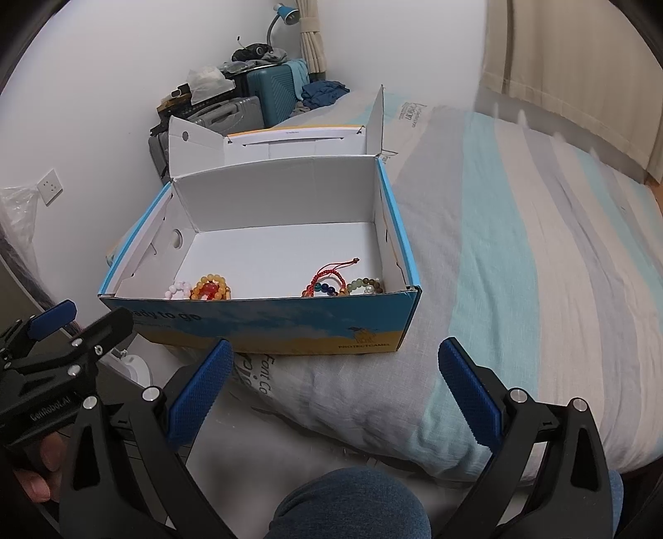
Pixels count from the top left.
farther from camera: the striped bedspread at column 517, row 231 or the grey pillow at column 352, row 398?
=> My answer is the striped bedspread.
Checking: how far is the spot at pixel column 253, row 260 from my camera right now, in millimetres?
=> 372 mm.
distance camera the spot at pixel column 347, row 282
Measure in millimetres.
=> Roughly 338 mm from the viewpoint.
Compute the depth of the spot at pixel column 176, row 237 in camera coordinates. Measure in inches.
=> Estimated at 14.3 in.
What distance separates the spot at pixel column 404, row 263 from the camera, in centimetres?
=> Its depth is about 21.2 cm.
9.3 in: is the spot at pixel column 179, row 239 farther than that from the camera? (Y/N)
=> Y
